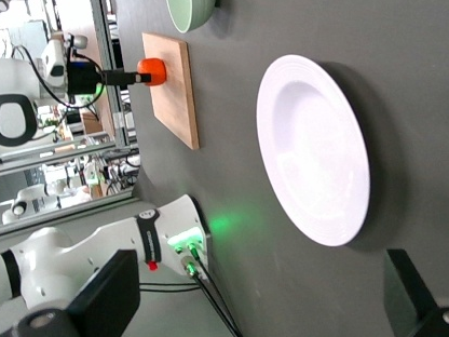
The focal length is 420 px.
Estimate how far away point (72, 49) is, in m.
0.871
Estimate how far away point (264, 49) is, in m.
0.578
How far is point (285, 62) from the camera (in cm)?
46.9
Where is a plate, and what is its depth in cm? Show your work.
Position in the image: (312, 144)
Edges: (282, 58), (344, 243)
Size in the image = √((344 − 282)² + (243 − 58)²) = 195 px
True size ≈ 21.2 cm
Depth = focal length × true size / size in the image = 420 × 21.2 / 195 = 45.7 cm
